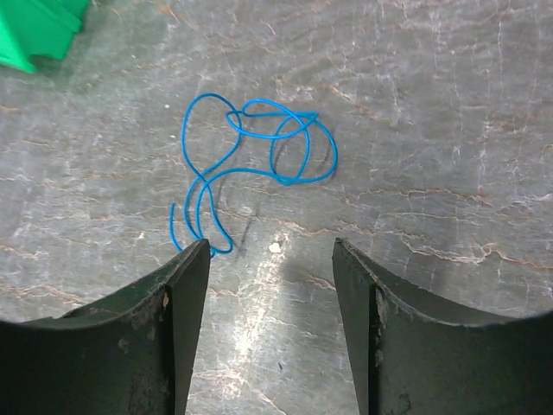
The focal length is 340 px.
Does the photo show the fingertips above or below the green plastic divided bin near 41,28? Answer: below
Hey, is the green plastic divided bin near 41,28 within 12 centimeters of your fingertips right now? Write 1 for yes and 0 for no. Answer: 0
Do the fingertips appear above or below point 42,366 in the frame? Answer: above
